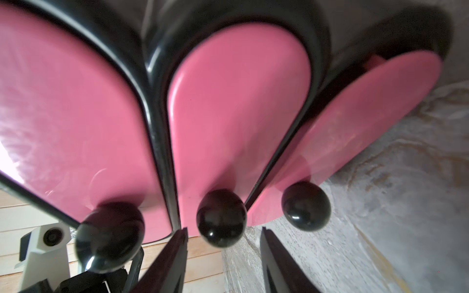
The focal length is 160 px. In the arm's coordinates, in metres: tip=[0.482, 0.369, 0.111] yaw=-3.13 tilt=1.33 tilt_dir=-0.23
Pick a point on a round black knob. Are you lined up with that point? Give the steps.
Round black knob: at (222, 214)
Spot straight below the gripper: (297, 224)
Offset right in the image: about 0.004 m
Offset up in the image: about 0.017 m
Image right, in the arm's axes = (cos(yaw), sin(yaw)) = (cos(-3.13), sin(-3.13)) = (-1.000, -0.012)
Image up, in the arm's axes = (-sin(yaw), cos(yaw)) = (0.012, -1.000)
Move = offset right * image right + offset up * image up = 0.004 * (-1.000, -0.012) + 0.017 * (0.012, -1.000) = (-0.004, -0.017) m
Goal = tip + move = (0.482, 0.369) + (-0.004, -0.017) = (0.478, 0.352) m
Length of the move = sqrt((-0.004)^2 + (-0.017)^2) = 0.017 m
Lined up (within 0.02 m)? 0.017 < 0.02, so yes
